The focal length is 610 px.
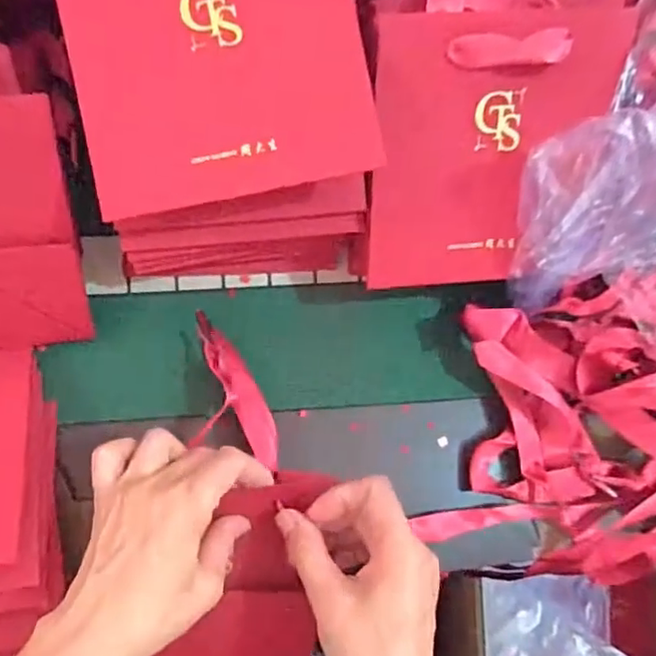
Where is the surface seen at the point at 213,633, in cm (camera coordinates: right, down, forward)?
(-7.2, 19.0, 34.9)

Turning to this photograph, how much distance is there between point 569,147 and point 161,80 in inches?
8.38

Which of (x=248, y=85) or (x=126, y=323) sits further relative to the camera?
(x=126, y=323)

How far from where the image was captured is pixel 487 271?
392mm

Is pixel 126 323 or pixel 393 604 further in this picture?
pixel 126 323

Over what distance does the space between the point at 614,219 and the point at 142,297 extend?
0.929 feet

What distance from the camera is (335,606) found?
0.31 m

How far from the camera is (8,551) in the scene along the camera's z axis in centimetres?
28.4

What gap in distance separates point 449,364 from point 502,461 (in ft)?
0.24

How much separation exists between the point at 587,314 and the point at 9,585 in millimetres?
388

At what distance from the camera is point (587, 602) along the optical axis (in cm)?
58.9

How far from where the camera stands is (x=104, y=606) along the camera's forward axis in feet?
0.86

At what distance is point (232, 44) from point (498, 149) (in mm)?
158

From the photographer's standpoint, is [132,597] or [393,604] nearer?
[132,597]

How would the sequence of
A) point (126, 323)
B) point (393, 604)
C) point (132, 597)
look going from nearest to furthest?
1. point (132, 597)
2. point (393, 604)
3. point (126, 323)

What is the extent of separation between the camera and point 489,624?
1.760 feet

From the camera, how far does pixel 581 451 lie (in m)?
0.41

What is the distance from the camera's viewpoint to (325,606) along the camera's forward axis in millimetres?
310

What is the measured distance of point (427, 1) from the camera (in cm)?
34.3

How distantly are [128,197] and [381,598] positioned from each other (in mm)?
236

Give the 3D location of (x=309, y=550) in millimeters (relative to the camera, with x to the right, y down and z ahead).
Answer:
(-12, 126, 328)

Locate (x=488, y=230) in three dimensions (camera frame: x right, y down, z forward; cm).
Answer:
(9.1, -5.3, 38.6)

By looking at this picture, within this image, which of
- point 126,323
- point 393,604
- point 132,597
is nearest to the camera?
point 132,597
